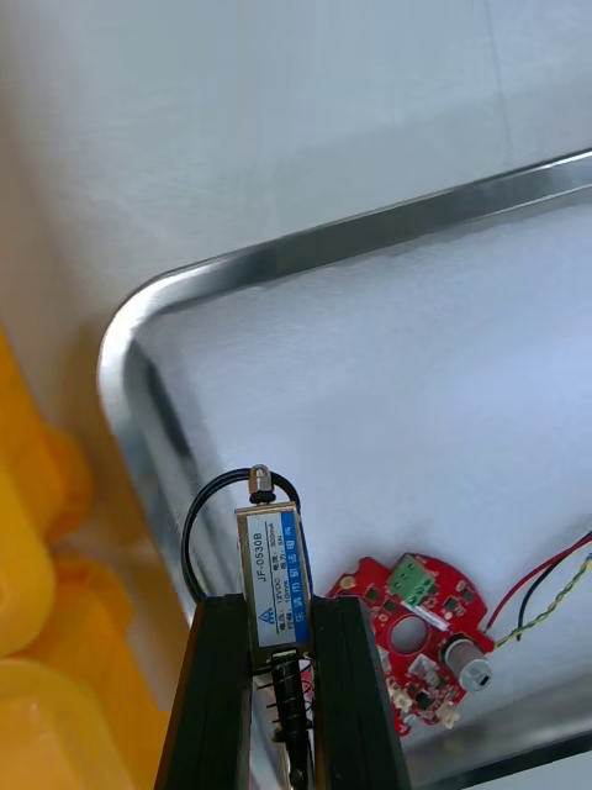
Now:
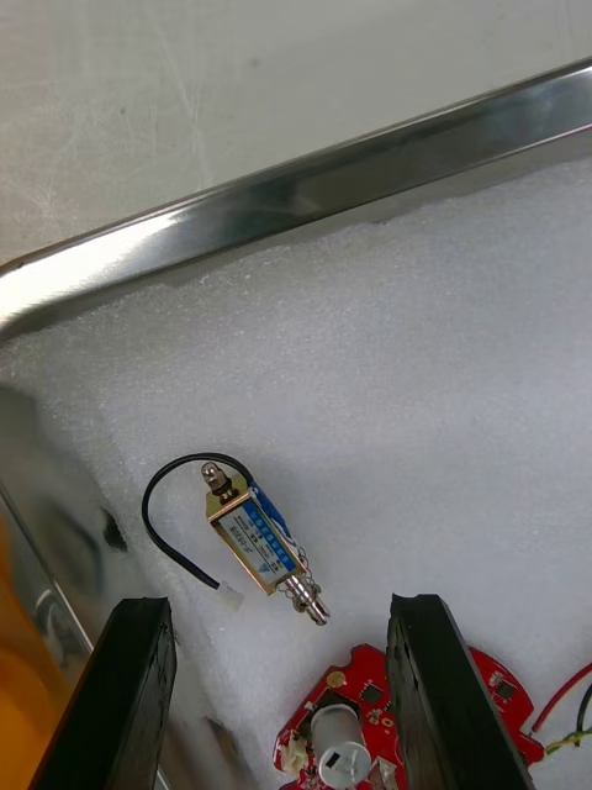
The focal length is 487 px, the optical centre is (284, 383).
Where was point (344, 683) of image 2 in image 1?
[353, 585]
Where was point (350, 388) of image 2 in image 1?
[365, 367]
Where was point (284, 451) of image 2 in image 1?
[317, 410]
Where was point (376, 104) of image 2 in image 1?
[387, 180]
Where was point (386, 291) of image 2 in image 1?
[390, 302]
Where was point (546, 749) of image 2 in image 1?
[497, 643]
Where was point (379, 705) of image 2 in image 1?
[377, 603]
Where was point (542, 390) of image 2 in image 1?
[492, 372]
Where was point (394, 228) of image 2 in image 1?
[396, 260]
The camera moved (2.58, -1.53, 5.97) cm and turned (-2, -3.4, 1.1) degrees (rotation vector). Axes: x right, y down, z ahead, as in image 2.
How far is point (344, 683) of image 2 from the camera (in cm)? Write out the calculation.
In image 1: (353, 585)
Lens distortion: small
With the camera's turn undone = (353, 585) rotated by (2, 3.4, -1.1) degrees = (385, 566)
Shift in y = 566 − 683 = -117 px
Pixels from centre = 566 − 383 = 183 px
Depth = (focal length × move down − pixels from centre × move ahead) / shift = (487 × (-1.53) − 183 × 5.97) / (-117) = (-745.11 − 1092.51) / (-117) = -1837.62 / (-117) = 15.7 cm
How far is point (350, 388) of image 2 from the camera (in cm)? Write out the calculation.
In image 1: (365, 367)
Lens distortion: small
With the camera's turn undone = (365, 367) rotated by (2, 3.4, -1.1) degrees = (395, 348)
Shift in x = 395 − 350 = 45 px
Pixels from centre = 395 − 284 = 111 px
Depth = (focal length × move right − pixels from centre × move ahead) / shift = (487 × 2.58 − 111 × 5.97) / 45 = (1256.46 − 662.67) / 45 = 593.79 / 45 = 13.2 cm
